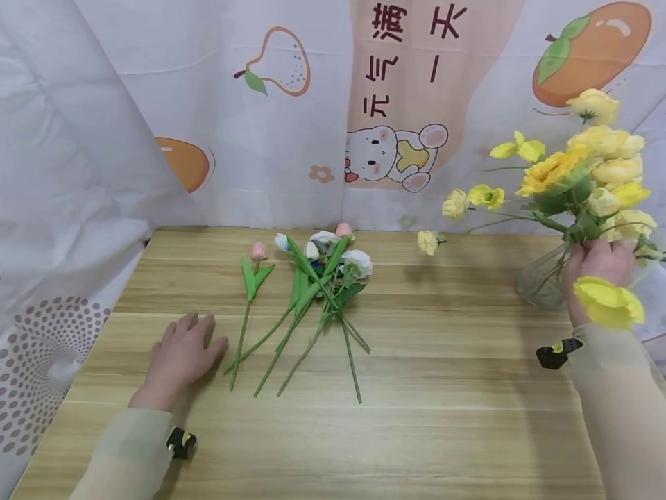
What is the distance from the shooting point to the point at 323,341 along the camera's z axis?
59.4 centimetres

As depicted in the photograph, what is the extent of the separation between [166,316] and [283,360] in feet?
0.794

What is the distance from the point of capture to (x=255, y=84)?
19.92 inches

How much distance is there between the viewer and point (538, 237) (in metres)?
0.769

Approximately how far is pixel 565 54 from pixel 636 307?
40.5cm

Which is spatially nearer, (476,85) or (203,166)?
(476,85)

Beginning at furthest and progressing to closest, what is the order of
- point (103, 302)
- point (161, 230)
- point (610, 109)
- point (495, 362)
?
point (161, 230) → point (103, 302) → point (495, 362) → point (610, 109)

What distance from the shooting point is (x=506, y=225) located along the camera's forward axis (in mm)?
777

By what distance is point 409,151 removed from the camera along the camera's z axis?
0.591 m

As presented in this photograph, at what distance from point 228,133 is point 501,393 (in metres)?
0.684

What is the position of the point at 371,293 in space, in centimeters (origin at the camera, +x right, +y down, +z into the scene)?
(8.0, 10.0, 66.9)

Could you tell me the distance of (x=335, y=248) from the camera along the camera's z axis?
2.173 ft

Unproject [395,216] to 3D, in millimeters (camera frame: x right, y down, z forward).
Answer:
(146, -86, 740)

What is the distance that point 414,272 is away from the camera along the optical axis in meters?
0.702

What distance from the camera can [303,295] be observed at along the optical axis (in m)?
0.618

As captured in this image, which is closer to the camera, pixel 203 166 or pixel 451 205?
pixel 451 205

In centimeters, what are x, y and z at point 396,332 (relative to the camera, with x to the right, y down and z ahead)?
(12.1, 17.4, 60.6)

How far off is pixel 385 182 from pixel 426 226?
0.555 feet

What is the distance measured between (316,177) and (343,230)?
14.2 centimetres

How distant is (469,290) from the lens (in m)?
0.673

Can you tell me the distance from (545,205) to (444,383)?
0.356m

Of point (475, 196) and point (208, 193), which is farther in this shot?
point (208, 193)

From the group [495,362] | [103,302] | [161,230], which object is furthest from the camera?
[161,230]
